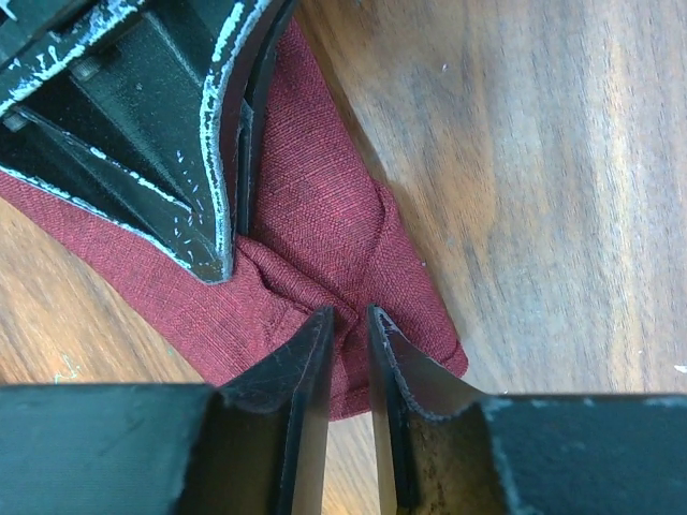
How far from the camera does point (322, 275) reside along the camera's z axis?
0.153 meters

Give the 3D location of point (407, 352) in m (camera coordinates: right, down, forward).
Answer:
(0.013, 0.021, 0.099)

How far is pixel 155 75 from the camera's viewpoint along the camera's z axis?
0.090 meters

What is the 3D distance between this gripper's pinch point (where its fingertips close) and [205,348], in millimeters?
56

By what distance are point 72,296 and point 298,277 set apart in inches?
4.55

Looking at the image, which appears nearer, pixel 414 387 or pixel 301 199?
pixel 414 387

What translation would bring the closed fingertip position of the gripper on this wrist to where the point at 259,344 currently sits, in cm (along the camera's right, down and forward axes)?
(-3.3, 1.2, 0.5)

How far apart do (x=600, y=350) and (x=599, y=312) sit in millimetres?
15

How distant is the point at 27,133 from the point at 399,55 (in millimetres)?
107

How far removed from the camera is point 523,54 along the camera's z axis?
0.420 feet

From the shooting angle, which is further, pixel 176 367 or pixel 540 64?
pixel 176 367

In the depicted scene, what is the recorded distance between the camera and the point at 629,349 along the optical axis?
0.496ft

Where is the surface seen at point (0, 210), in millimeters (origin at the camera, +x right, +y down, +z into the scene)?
(-153, -23, 182)

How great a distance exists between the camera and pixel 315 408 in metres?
0.080

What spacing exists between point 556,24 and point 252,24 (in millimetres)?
100

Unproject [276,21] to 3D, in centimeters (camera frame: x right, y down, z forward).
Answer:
(-1.7, -5.4, 9.3)

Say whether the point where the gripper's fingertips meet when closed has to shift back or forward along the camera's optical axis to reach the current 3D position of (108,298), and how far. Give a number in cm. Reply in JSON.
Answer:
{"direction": "forward", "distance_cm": 3.7}

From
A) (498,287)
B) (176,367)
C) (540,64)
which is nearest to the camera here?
(540,64)

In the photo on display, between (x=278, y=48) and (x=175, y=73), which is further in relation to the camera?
(x=278, y=48)

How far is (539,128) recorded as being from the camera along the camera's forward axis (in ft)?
0.439

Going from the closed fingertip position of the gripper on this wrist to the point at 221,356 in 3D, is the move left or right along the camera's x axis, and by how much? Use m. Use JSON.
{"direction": "left", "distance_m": 0.047}

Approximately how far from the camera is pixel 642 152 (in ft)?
0.428

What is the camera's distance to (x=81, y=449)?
31 mm

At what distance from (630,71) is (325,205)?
100 mm

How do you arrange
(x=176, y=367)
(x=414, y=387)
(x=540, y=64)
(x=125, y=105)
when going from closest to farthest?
(x=414, y=387), (x=125, y=105), (x=540, y=64), (x=176, y=367)

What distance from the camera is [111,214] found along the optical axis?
123 millimetres

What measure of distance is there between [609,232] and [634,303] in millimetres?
28
